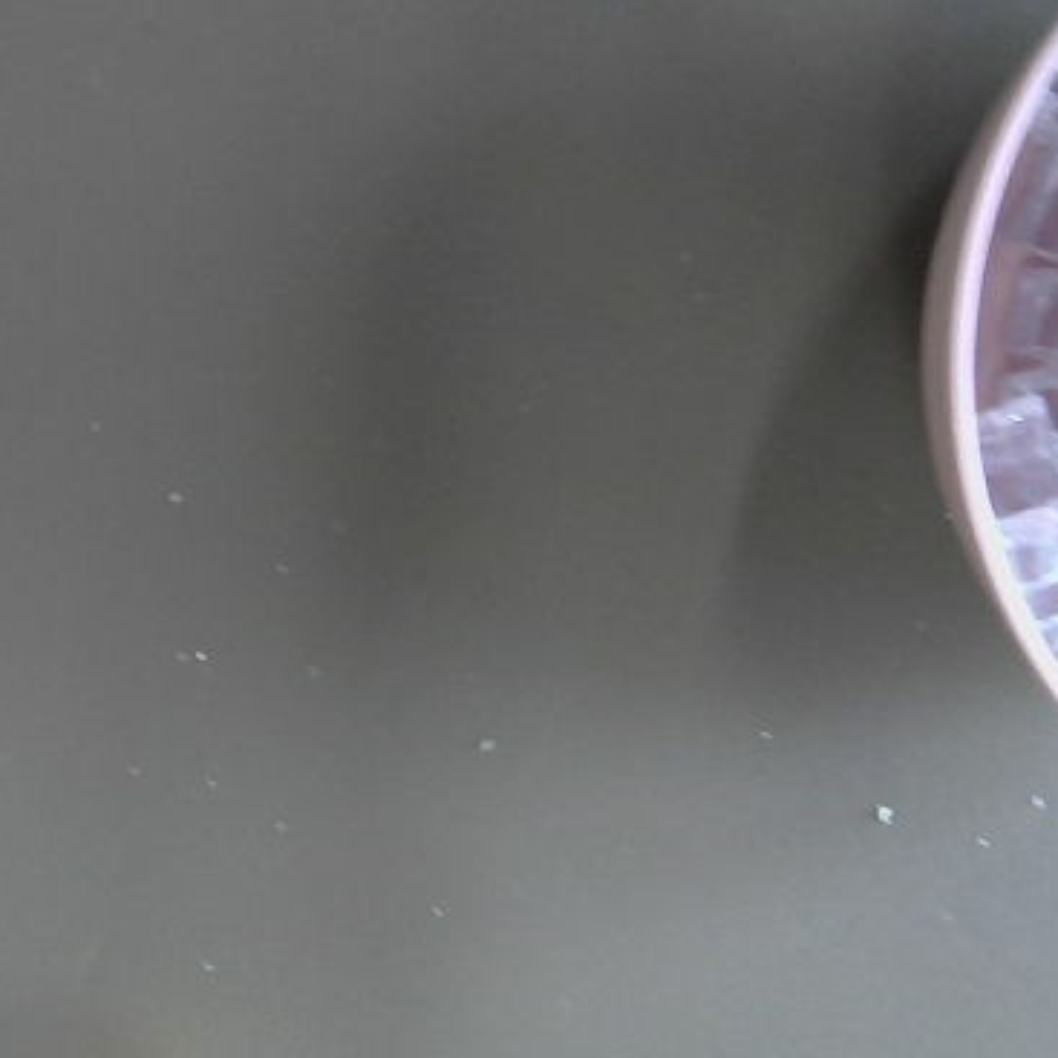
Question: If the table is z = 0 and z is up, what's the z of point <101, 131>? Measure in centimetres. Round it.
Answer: Approximately 0 centimetres.

